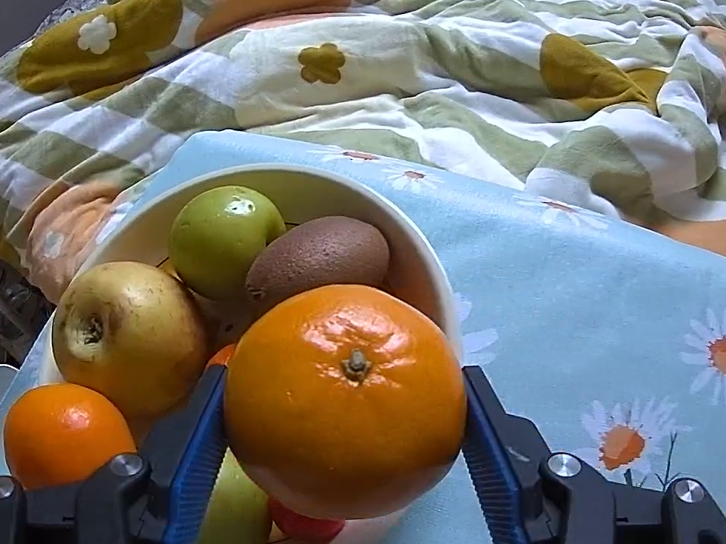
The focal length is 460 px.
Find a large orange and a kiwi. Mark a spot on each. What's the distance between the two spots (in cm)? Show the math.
Large orange: pixel (345, 402), depth: about 8.7 cm
Kiwi: pixel (325, 252), depth: about 17.7 cm
Offset in the image plane: about 3.2 cm
Depth offset = 17.7 - 8.7 = 9.0 cm
Distance = sqrt(offset in the image plane^2 + depth offset^2) = sqrt(3.2^2 + 9.0^2) = 9.6 cm
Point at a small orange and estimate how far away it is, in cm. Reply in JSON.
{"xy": [62, 432], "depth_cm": 12.7}
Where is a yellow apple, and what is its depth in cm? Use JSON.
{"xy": [127, 328], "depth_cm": 15.9}
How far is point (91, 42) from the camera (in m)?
0.65
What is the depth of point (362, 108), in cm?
56.5
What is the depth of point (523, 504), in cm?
6.8
